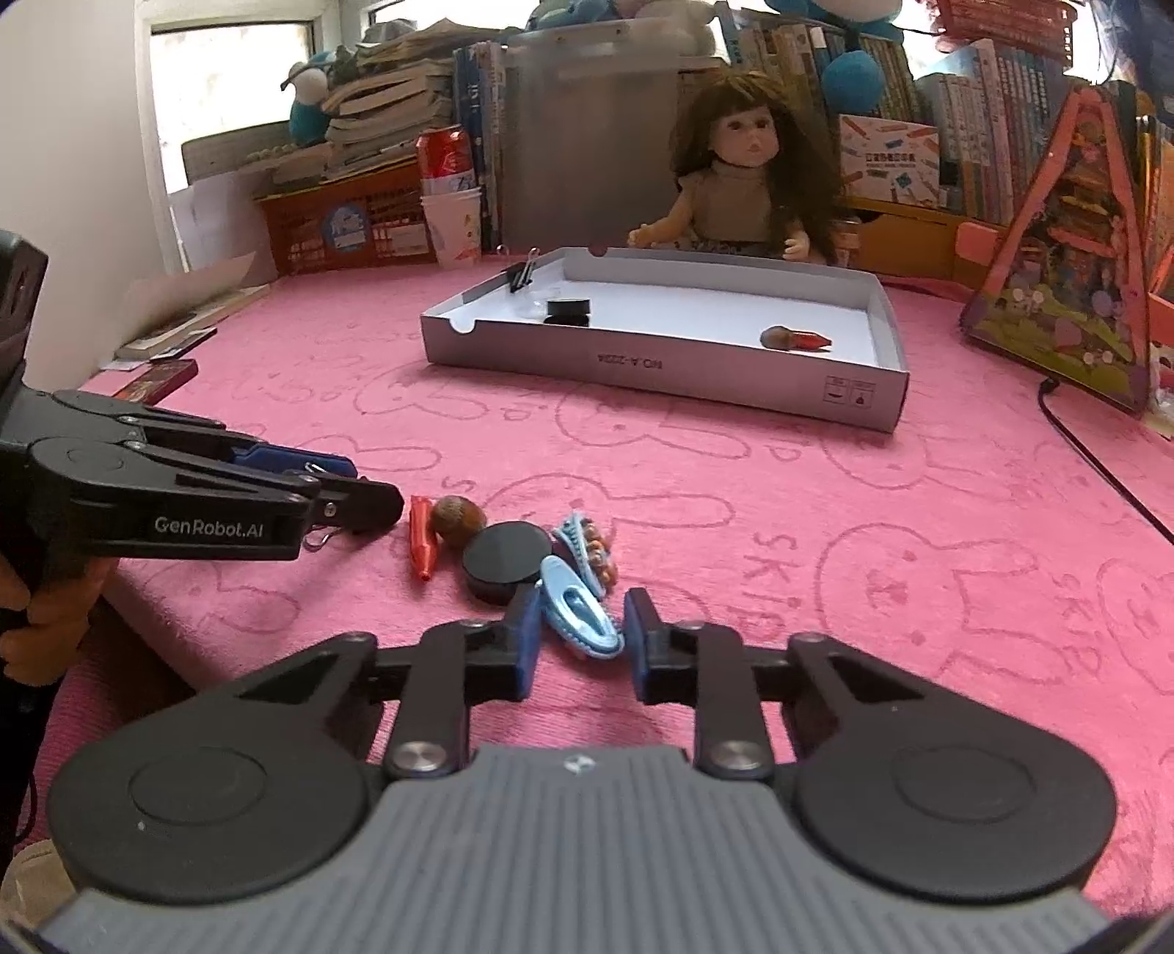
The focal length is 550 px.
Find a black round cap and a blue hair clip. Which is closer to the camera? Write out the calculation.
Black round cap: at (508, 562), depth ≈ 18.9 cm
Blue hair clip: at (580, 613), depth ≈ 16.3 cm
Depths: 16.3 < 18.9
Answer: blue hair clip
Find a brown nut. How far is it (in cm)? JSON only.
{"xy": [457, 519], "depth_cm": 20.0}
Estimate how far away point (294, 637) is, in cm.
17.5
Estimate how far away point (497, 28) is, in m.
0.553
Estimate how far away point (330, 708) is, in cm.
6.4
